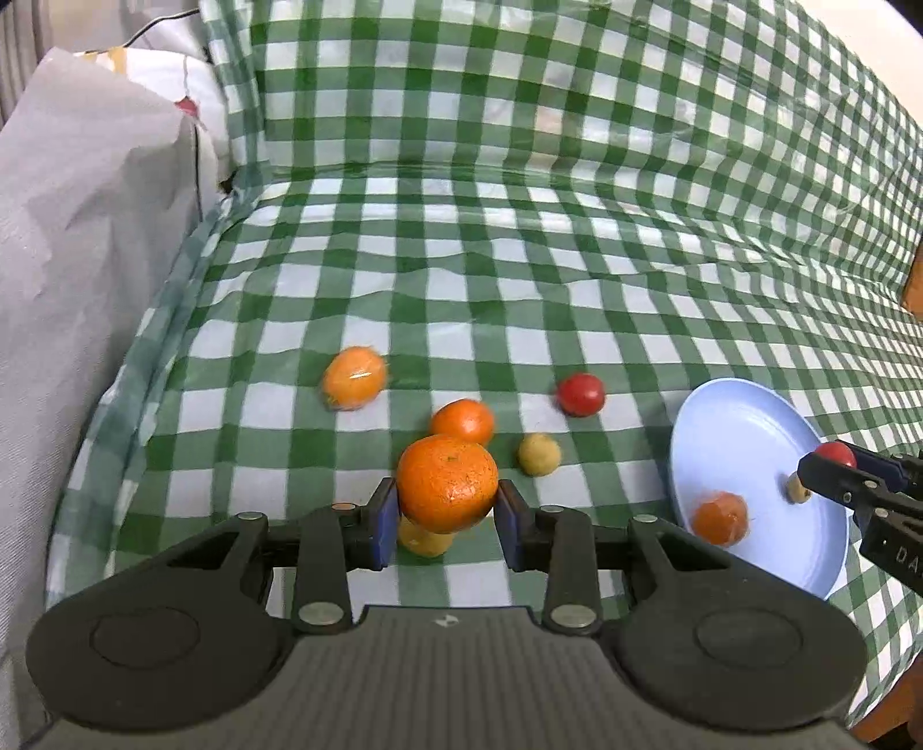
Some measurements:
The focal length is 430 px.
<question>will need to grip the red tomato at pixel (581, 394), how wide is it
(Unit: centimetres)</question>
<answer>4 centimetres.</answer>
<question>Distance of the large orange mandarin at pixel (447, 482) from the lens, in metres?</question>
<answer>0.14 metres.</answer>
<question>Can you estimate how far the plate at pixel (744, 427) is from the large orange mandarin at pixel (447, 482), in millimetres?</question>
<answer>298 millimetres.</answer>
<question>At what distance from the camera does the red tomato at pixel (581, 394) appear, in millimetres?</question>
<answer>289 millimetres.</answer>
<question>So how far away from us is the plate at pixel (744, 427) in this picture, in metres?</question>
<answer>0.30 metres.</answer>
